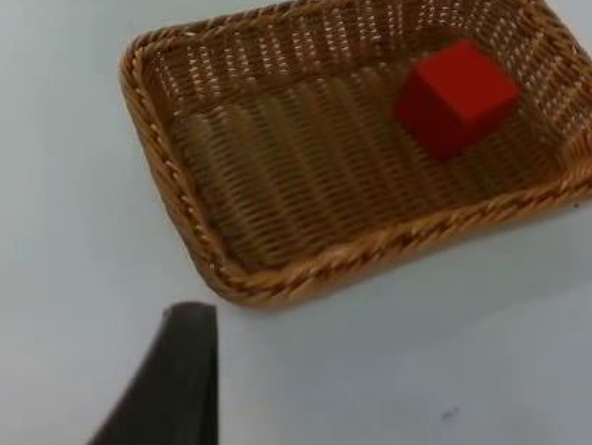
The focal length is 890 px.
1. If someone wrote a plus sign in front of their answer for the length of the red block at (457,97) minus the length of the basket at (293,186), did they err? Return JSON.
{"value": "yes"}
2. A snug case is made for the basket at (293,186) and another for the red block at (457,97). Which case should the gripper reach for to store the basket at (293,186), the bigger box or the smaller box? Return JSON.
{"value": "the bigger box"}
